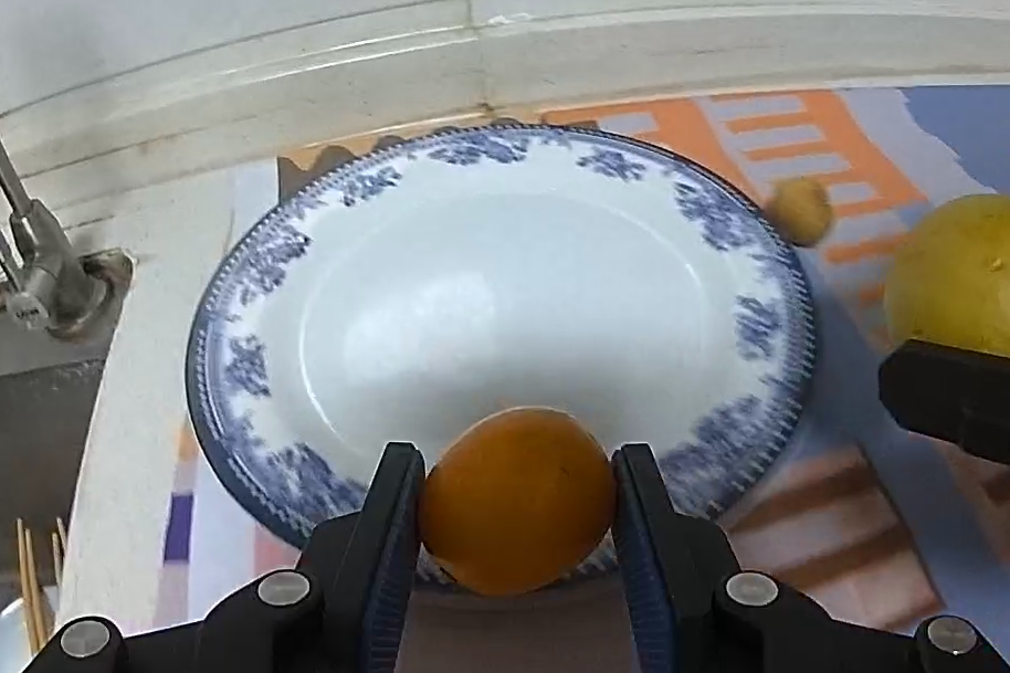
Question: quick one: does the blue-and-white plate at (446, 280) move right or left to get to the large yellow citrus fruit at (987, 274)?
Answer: Right.

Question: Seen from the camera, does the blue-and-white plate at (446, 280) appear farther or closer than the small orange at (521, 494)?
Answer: Farther.

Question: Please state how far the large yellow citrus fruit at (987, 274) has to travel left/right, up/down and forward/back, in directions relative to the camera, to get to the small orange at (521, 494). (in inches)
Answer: Left by 3.6 in; down by 1.4 in; back by 0.2 in.

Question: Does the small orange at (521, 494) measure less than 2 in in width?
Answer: Yes.

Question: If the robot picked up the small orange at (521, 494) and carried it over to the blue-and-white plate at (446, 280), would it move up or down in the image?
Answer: Up.

